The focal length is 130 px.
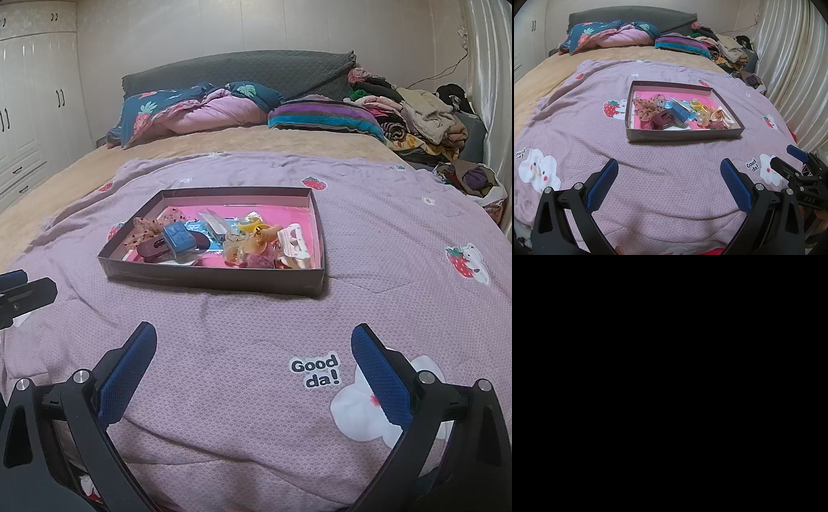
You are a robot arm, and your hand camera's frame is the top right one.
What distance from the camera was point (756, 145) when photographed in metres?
0.32

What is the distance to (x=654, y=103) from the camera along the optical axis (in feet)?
1.04

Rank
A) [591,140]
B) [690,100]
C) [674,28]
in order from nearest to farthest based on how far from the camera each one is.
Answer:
[591,140] → [690,100] → [674,28]

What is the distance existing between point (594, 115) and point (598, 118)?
0.02m

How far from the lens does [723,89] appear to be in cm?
54.4

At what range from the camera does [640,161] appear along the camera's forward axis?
0.23 m

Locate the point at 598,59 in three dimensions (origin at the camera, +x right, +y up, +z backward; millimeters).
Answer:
(-493, 460, -657)

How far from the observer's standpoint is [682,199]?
189 mm

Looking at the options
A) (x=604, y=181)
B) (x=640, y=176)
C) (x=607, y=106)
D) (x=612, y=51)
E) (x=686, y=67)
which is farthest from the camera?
(x=612, y=51)

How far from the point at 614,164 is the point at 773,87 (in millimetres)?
1872

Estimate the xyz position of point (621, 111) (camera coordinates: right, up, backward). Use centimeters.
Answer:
(-13.4, 4.4, -31.9)

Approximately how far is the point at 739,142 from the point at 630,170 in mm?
289

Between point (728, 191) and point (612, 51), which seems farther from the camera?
point (612, 51)

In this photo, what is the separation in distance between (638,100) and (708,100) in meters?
0.27

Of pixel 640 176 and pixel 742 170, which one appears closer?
pixel 640 176

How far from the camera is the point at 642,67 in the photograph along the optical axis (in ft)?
1.84

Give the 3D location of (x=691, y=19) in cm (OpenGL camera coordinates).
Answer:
(34.3, 178.3, -148.3)

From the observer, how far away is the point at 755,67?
59.72 inches

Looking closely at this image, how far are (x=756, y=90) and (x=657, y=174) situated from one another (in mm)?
1683

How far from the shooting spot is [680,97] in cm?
41.9

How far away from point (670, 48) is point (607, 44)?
0.64 metres

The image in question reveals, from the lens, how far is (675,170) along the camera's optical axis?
0.23m

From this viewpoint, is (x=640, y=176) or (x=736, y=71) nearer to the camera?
(x=640, y=176)
